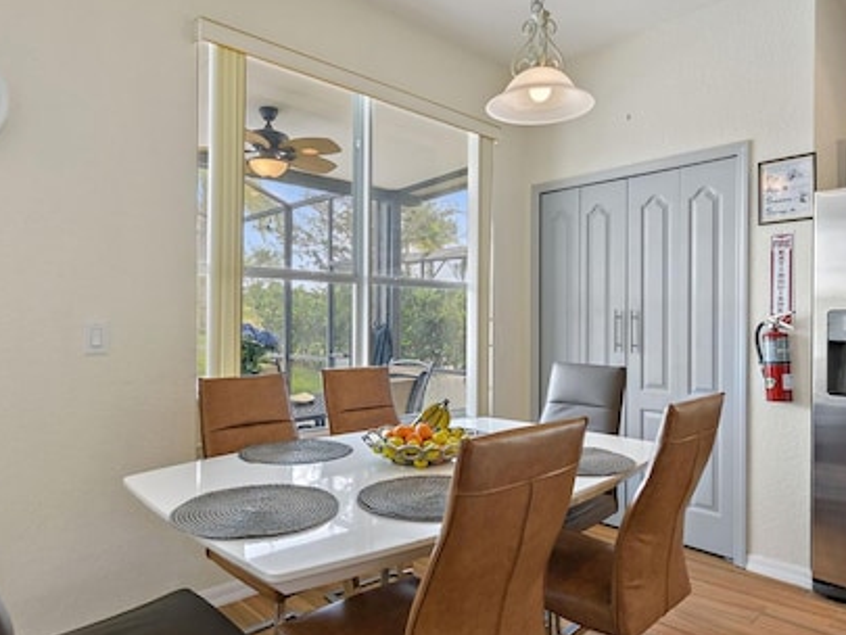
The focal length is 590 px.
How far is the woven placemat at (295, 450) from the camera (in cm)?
201.2
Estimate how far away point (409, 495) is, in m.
1.516
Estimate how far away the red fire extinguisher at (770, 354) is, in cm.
274.4
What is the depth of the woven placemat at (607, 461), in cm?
190.2
